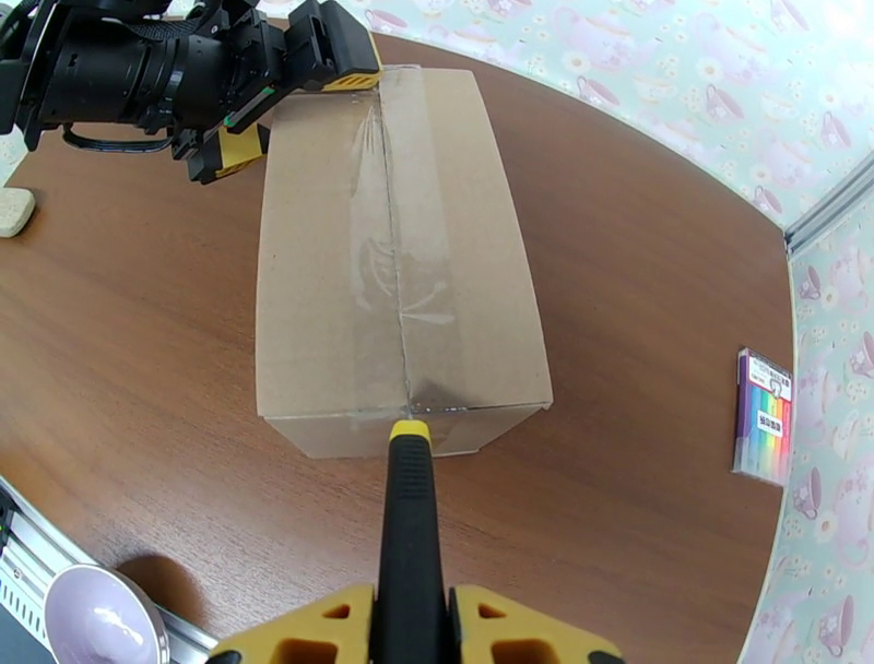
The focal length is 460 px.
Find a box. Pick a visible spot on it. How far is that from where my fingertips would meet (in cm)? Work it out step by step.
Where the fingertips would meet: at (432, 595), depth ≈ 9.0 cm
Box: at (399, 305), depth ≈ 18.8 cm
Forward = object depth - fingertip depth = 18.8 - 9.0 = 9.8 cm
Right of the fingertips ≈ -1.1 cm
Down from the fingertips ≈ -7.4 cm
Distance = √(forward² + right² + down²) = √(9.8² + (-1.1)² + (-7.4)²) = 12.3 cm
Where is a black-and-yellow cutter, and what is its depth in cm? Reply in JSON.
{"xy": [408, 626], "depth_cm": 7.0}
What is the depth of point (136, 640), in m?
0.257
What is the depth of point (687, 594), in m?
0.334
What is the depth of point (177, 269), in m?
0.371
